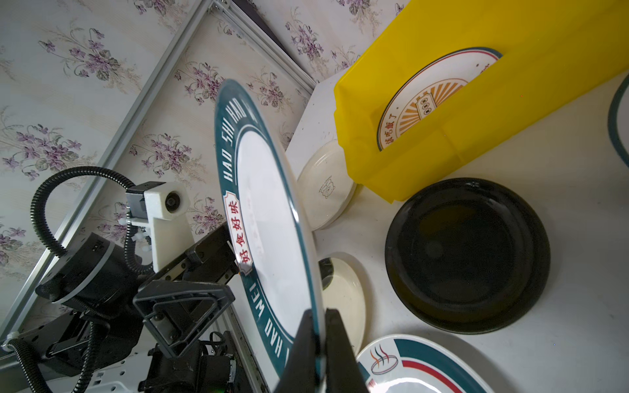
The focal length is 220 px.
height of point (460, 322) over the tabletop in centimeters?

1.8 cm

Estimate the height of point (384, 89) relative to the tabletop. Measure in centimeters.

2.6 cm

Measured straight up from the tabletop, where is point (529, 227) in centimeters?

1.9 cm

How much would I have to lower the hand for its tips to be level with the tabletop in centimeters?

19.1 cm

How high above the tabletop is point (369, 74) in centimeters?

6.7 cm

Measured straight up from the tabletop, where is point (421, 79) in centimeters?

2.1 cm

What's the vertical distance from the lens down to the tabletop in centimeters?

26.2 cm

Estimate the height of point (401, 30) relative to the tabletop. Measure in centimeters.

7.9 cm

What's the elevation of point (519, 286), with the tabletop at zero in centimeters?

1.7 cm

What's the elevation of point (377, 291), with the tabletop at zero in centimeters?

0.0 cm

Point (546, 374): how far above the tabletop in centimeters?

0.0 cm

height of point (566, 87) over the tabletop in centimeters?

2.1 cm

